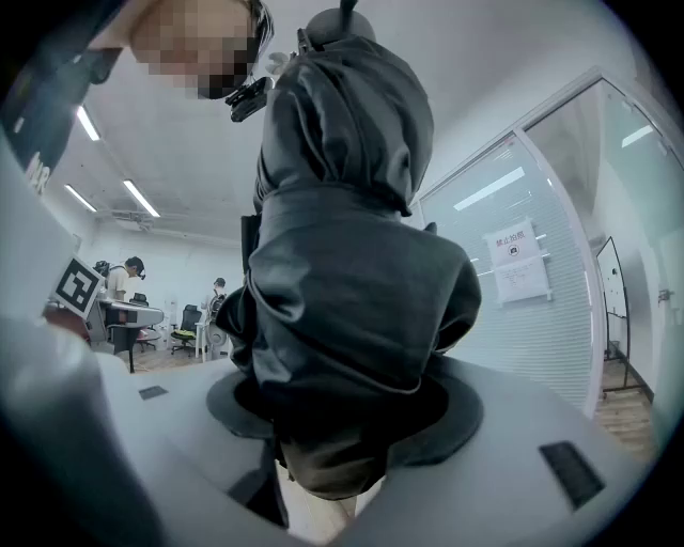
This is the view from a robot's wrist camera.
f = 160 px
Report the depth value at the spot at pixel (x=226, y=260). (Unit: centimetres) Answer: 339.4 centimetres
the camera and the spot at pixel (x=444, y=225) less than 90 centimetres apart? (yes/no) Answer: No
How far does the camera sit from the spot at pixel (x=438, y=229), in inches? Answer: 46.4 inches
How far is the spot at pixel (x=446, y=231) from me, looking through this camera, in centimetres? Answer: 111.2 centimetres
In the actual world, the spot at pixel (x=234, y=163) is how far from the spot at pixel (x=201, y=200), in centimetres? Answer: 145.8 centimetres
